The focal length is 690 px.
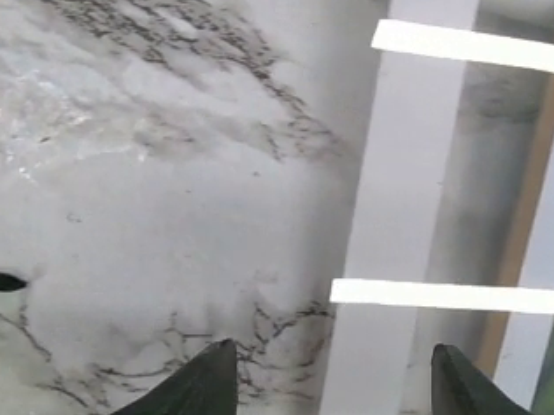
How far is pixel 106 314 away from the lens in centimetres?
20.4

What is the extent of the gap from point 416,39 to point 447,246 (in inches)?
2.57

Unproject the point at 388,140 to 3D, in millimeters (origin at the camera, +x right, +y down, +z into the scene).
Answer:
(35, -21, 216)

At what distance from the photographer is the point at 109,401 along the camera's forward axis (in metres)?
0.204

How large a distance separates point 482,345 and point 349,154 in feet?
0.246

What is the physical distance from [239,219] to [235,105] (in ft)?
0.110

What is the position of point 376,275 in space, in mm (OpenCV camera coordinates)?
(32, 22, 216)

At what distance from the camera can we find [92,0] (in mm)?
202

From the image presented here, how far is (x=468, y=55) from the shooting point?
0.211 meters

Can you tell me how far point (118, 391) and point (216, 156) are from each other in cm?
7.5

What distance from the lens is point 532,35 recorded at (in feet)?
0.664

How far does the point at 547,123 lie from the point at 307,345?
0.100 meters

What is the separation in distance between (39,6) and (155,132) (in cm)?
4.4

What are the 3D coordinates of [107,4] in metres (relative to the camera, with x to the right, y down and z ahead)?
(-0.046, -0.056, 0.203)

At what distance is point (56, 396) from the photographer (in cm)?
20.2

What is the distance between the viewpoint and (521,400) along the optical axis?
0.209 m

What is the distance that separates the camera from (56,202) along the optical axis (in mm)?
201

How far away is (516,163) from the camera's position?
0.221 meters
